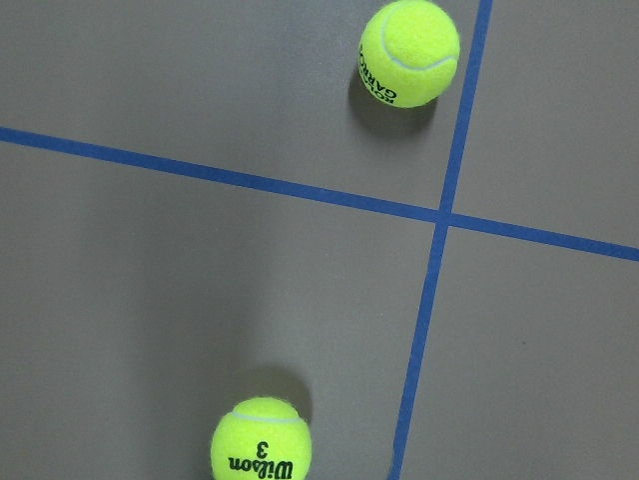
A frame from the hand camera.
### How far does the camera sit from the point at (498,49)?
It's roughly 35.4 cm from the lens.

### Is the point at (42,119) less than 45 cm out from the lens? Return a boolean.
True

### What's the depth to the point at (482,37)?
35.3 cm, roughly.

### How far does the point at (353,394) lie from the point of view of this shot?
Roughly 35.7 cm.

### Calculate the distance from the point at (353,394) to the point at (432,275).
approx 11.1 cm

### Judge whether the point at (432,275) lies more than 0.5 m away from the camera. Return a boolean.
False

